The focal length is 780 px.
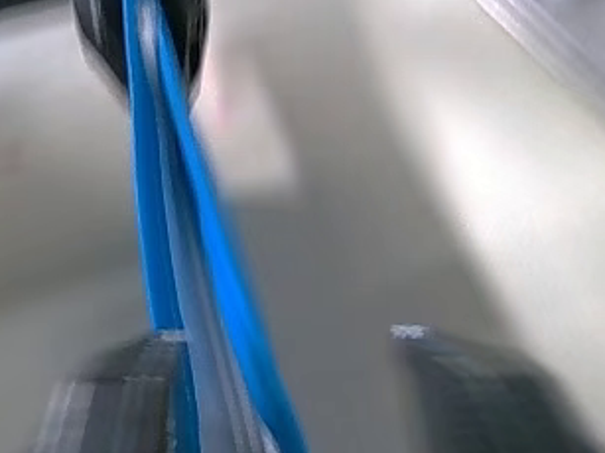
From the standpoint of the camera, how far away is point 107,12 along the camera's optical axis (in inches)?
7.41

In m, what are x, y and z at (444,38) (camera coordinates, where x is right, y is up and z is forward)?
(0.049, 0.065, 0.285)

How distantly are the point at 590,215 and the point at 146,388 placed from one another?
175 millimetres

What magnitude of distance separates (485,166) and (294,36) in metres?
0.10

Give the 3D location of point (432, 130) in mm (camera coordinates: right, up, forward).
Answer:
(40, 30, 254)

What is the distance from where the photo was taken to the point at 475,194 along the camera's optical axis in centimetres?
23.3

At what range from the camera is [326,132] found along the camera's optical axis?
26.1 centimetres

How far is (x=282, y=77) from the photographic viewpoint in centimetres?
28.6

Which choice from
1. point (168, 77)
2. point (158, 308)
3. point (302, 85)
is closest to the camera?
point (158, 308)

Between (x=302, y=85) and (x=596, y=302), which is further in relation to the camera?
(x=302, y=85)

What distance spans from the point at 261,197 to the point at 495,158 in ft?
0.23

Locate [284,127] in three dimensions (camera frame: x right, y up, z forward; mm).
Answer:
(-7, 33, 267)

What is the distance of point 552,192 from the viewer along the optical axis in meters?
0.23

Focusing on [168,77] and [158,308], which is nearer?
[158,308]

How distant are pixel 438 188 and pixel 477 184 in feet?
0.04

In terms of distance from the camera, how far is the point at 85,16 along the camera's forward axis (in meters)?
0.20

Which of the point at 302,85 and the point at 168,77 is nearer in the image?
the point at 168,77

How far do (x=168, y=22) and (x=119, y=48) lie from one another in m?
0.01

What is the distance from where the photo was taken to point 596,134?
241 mm

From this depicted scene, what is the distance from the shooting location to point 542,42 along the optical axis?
27.3 centimetres

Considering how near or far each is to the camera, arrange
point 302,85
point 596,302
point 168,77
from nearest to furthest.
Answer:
point 168,77 < point 596,302 < point 302,85

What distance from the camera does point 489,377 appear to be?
0.08 metres

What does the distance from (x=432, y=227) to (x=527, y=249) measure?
26mm
